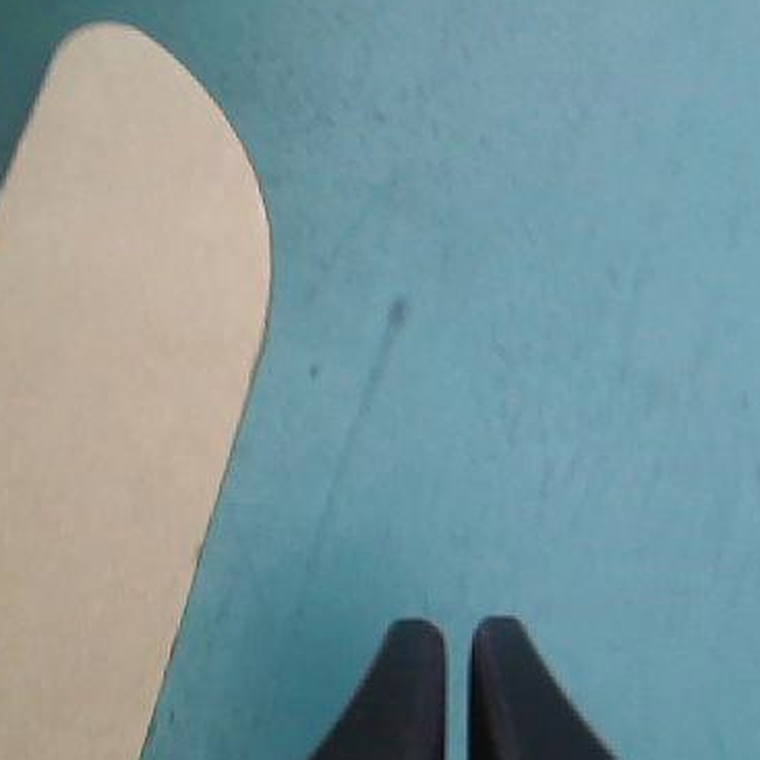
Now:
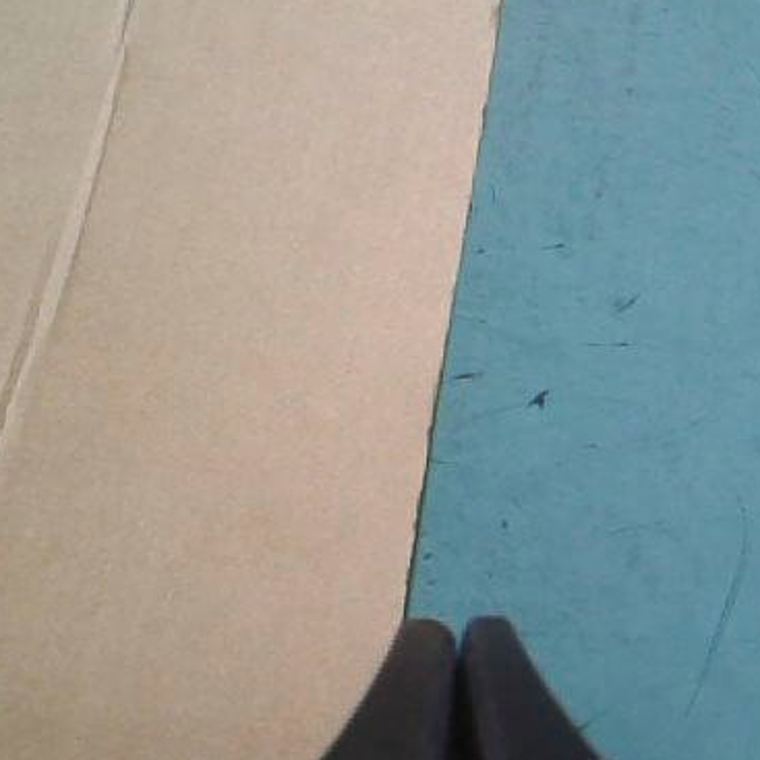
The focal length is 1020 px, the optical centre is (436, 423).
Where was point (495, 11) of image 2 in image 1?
[197, 550]
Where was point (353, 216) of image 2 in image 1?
[51, 736]
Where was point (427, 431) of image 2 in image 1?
out of view
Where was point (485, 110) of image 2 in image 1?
[174, 644]
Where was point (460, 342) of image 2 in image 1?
out of view
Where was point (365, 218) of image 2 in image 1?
[60, 739]
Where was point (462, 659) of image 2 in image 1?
on the gripper
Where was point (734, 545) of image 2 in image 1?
out of view
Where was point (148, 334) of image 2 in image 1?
out of view
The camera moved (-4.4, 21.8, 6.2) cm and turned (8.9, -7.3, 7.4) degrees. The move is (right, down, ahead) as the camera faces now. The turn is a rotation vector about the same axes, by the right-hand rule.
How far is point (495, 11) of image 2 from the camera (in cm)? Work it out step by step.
Match in image 1: (197, 550)
Lens distortion: small
Without the rotation = (197, 550) rotated by (-8.9, 7.3, -7.4) degrees = (354, 733)
Shift in y = 733 - 11 = 722 px
Pixels from centre = 733 - 423 = 310 px
Depth = (focal length * move down - pixels from centre * move ahead) / shift = (1020 * 21.8 - 310 * 6.2) / 722 = (22236 - 1922) / 722 = 20314 / 722 = 28.1 cm
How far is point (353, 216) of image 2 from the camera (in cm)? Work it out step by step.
Match in image 1: (51, 736)
Lens distortion: small
Without the rotation = (51, 736) rotated by (-8.9, 7.3, -7.4) degrees = (228, 945)
Shift in y = 945 - 216 = 729 px
Pixels from centre = 945 - 423 = 522 px
Depth = (focal length * move down - pixels from centre * move ahead) / shift = (1020 * 21.8 - 522 * 6.2) / 729 = (22236 - 3236.4) / 729 = 18999.6 / 729 = 26.1 cm
